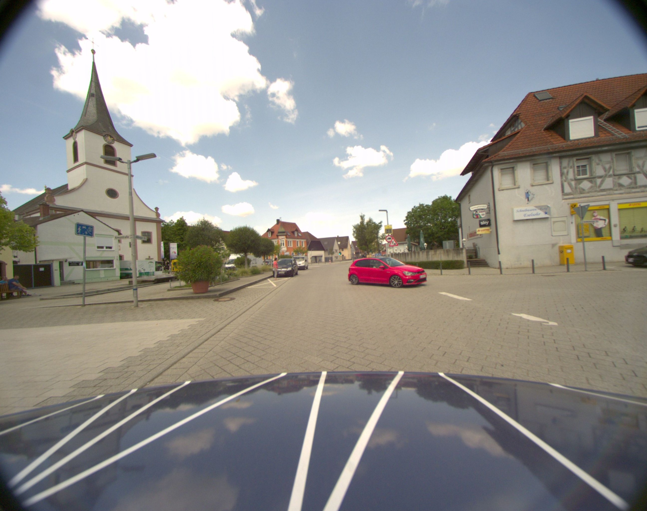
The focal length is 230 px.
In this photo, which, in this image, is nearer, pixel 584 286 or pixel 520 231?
pixel 584 286

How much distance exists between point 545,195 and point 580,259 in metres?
4.60

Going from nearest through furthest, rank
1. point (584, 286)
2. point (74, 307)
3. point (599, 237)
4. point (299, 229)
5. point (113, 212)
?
point (584, 286), point (74, 307), point (599, 237), point (113, 212), point (299, 229)

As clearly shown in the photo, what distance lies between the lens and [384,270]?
10.4 m

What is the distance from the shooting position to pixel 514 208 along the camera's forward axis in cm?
1528

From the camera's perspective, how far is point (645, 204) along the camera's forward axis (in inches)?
542

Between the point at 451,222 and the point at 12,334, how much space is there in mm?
62816

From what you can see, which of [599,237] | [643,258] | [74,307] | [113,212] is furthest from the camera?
[113,212]

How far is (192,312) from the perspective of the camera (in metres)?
7.45

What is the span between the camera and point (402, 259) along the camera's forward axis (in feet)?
92.8

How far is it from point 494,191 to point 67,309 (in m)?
23.5

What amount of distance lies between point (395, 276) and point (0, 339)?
1197 centimetres

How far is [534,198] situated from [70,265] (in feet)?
139

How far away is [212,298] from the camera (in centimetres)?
913

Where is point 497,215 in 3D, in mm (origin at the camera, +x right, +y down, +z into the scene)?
(11678, -2872, 15400)

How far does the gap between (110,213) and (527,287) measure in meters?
58.3

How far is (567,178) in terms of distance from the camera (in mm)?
14685

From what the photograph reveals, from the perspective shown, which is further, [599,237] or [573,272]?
[599,237]

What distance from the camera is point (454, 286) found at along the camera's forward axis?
1008 cm

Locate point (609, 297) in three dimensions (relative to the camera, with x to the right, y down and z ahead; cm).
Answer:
(835, 115, 667)

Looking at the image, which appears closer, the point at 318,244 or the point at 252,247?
the point at 252,247

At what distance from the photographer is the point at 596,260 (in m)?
14.3

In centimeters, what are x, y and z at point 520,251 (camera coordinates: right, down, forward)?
(1310, -41, 1524)
